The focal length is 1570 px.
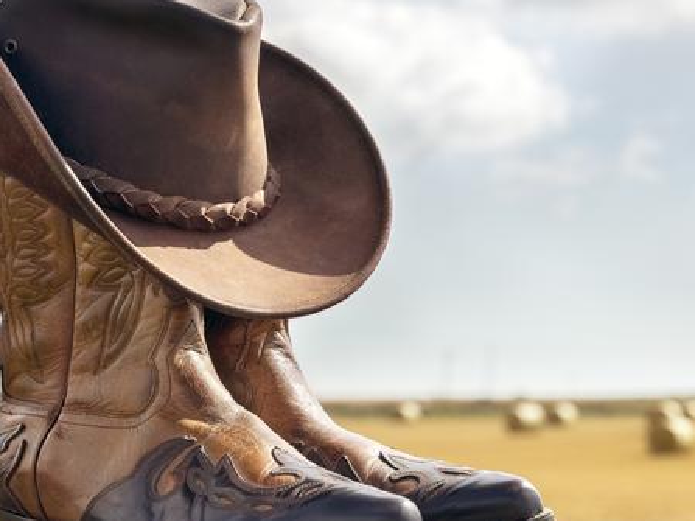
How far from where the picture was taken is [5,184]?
3115 mm

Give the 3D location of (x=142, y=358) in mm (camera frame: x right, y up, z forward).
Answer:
(-386, -184, 2945)

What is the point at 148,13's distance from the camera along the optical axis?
3.01 meters

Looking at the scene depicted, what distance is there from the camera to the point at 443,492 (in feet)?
9.71

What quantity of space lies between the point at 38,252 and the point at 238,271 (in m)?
0.40

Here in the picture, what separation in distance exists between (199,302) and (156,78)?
0.46m

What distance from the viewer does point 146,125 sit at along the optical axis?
10.0 feet

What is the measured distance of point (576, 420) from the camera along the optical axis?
4216 centimetres

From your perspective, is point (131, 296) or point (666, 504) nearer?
point (131, 296)

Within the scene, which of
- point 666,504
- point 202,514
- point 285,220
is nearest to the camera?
point 202,514

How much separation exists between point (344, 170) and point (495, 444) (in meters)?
29.2

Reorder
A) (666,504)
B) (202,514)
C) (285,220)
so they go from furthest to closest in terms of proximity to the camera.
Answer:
(666,504) → (285,220) → (202,514)

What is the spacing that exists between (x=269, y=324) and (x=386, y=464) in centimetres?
37

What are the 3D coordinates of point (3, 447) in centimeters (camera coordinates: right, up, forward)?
(-70, -38, 317)

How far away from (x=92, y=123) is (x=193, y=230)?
0.29 meters

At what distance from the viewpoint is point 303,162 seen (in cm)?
343

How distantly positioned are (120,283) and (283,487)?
0.53m

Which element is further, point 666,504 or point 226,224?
point 666,504

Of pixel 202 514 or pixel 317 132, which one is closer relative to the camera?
pixel 202 514

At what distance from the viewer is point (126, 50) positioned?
305 cm

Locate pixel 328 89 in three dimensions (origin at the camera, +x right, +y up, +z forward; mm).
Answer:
(-42, 384, 3527)

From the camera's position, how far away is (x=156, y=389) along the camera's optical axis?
292 centimetres

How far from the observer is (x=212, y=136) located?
3093 millimetres
